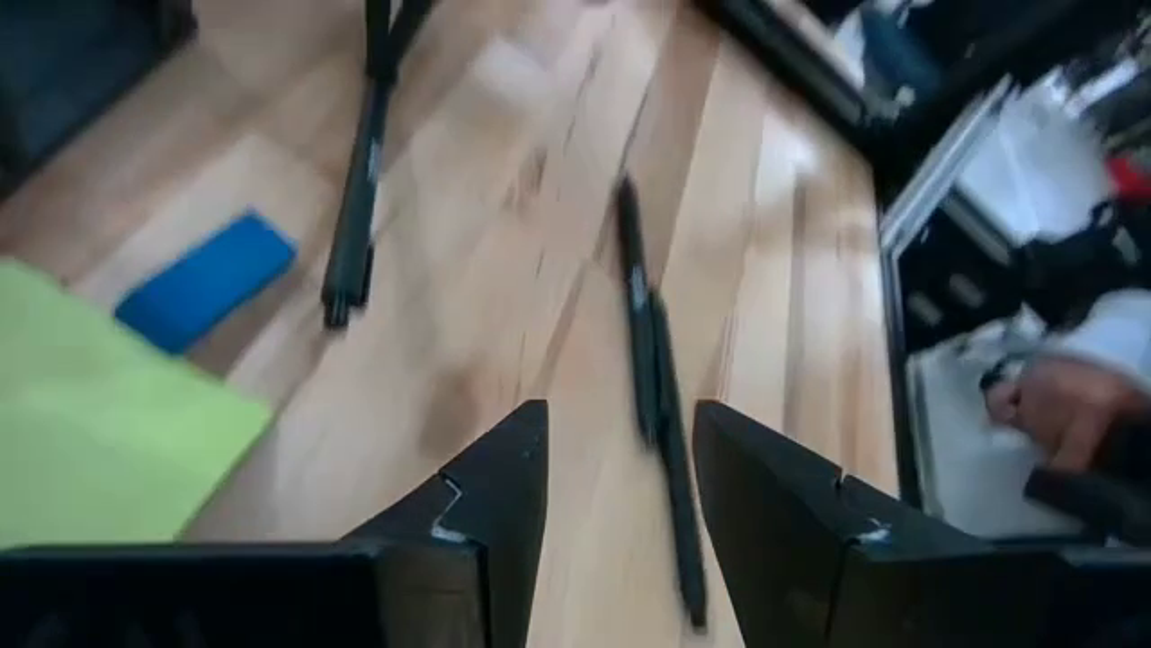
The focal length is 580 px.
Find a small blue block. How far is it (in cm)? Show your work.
Position in the image: (177, 305)
Edges: (141, 334), (273, 229)
Size in pixels = √((273 - 141)² + (334 - 229)²) = 169 px
Actual size ≈ 4.9 cm
Distance = focal length × actual size / size in pixels = 580 × 4.9 / 169 = 16.8 cm
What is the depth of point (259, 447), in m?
0.163
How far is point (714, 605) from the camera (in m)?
0.222
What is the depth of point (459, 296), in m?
0.219
